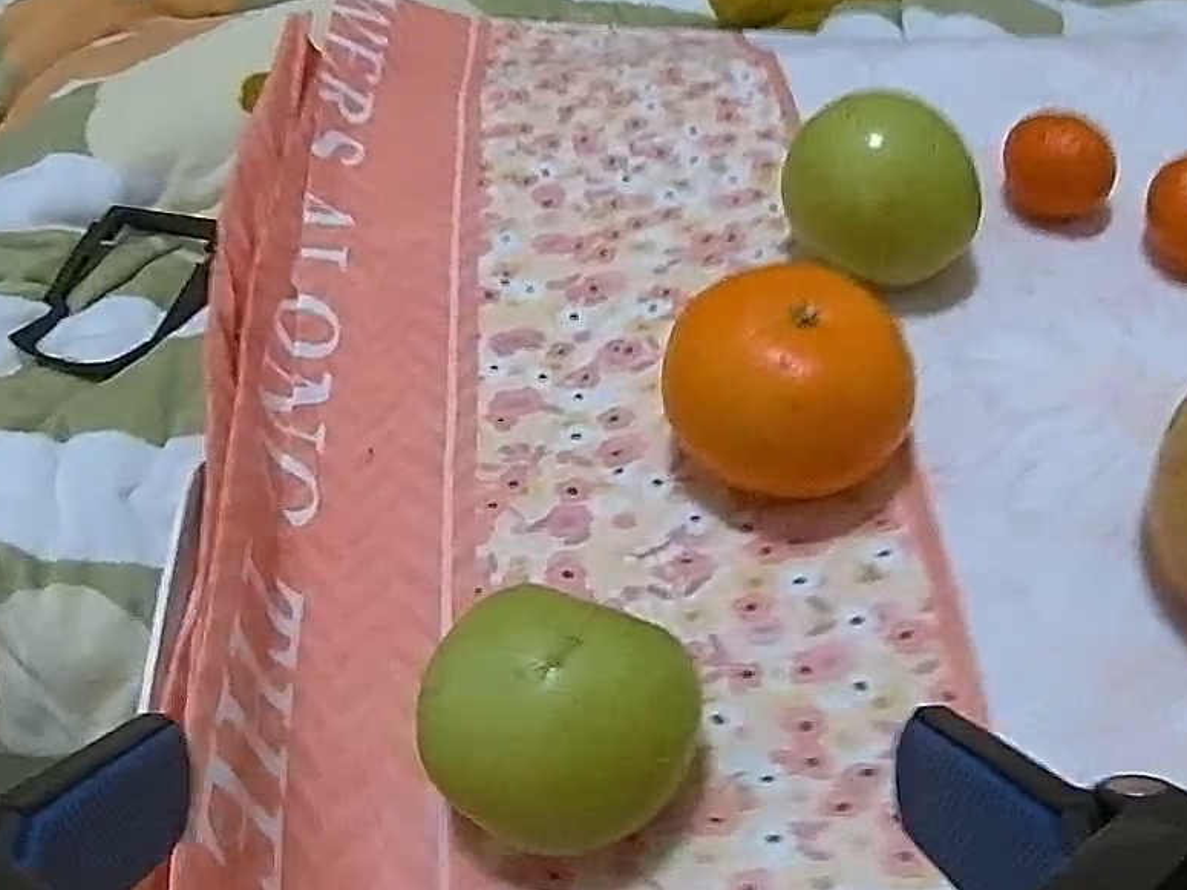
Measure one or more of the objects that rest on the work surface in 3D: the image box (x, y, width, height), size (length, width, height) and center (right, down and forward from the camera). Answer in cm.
green apple: [417, 584, 284, 272]; [4.6, 4.1, 4.5]; [-0.5, 5.8, 20.9] cm
orange fruit: [662, 263, 252, 236]; [5.5, 4.0, 4.3]; [4.4, -0.8, 26.1] cm

